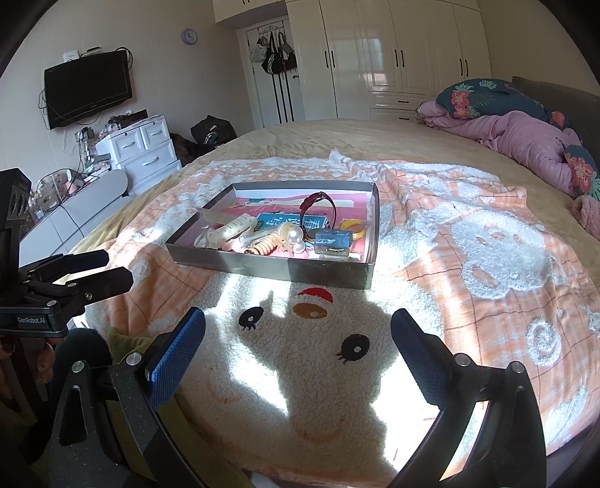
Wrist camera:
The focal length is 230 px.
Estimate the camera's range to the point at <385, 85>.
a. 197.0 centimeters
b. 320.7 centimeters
a
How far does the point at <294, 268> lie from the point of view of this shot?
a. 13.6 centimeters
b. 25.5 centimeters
b
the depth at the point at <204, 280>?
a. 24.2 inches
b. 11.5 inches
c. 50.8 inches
b
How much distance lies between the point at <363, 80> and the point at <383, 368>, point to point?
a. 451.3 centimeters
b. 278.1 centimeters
b
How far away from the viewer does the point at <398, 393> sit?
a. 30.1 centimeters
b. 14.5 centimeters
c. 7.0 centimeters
b
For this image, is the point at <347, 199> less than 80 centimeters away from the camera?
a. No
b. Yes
b
